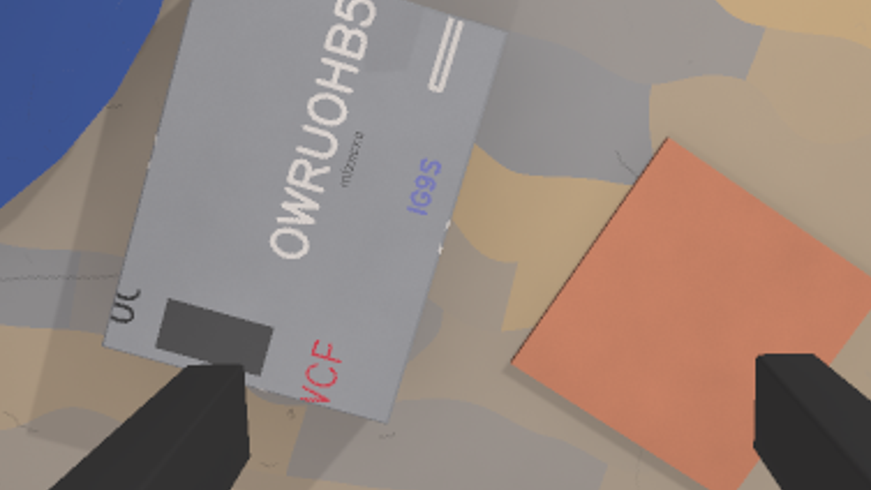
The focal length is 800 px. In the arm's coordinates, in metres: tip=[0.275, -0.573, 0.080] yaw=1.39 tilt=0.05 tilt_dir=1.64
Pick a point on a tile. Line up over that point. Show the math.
Tile: pixel (691, 315)
Spot straight below the gripper: (479, 255)
Offset right in the picture ≈ 0.065 m
Offset up in the picture ≈ -0.020 m
Picture right, in the arm's axes = (cos(yaw), sin(yaw)) = (cos(1.39), sin(1.39)) = (0.180, 0.984)
Picture up, in the arm's axes = (-sin(yaw), cos(yaw)) = (-0.984, 0.180)
Move = offset right × picture right + offset up × picture up = 0.065 × (0.180, 0.984) + (-0.020) × (-0.984, 0.180) = (0.031, 0.060) m
New position = tip + move = (0.275, -0.573) + (0.031, 0.060) = (0.306, -0.513) m
Length of the move = √(0.031² + 0.060²) = 0.068 m
Lined up before the move (within 0.02 m)? 0.068 ≥ 0.02, so no
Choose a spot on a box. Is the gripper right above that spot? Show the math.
Box: pixel (301, 181)
Spot straight below the gripper: (479, 255)
Offset right in the picture ≈ -0.047 m
Offset up in the picture ≈ 0.028 m
Picture right, in the arm's axes = (cos(yaw), sin(yaw)) = (cos(1.39), sin(1.39)) = (0.180, 0.984)
Picture up, in the arm's axes = (-sin(yaw), cos(yaw)) = (-0.984, 0.180)
Move = offset right × picture right + offset up × picture up = -0.047 × (0.180, 0.984) + 0.028 × (-0.984, 0.180) = (-0.036, -0.041) m
New position = tip + move = (0.275, -0.573) + (-0.036, -0.041) = (0.239, -0.614) m
Length of the move = √((-0.036)² + (-0.041)²) = 0.055 m
Lined up (within 0.02 m)? 0.055 ≥ 0.02, so no
